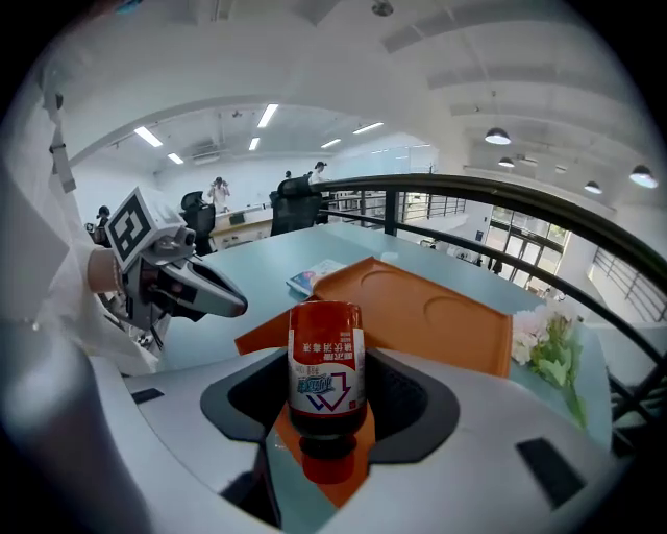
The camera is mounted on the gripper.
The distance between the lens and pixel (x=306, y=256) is 52 centimeters.
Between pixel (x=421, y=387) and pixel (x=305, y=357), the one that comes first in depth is pixel (x=421, y=387).
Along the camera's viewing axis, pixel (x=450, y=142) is 275 centimeters out.
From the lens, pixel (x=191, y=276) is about 14 centimeters away.
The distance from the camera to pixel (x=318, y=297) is 23 centimeters.
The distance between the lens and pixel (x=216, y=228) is 113 centimeters.
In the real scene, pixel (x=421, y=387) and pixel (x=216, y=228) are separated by 154 centimeters, point to point.
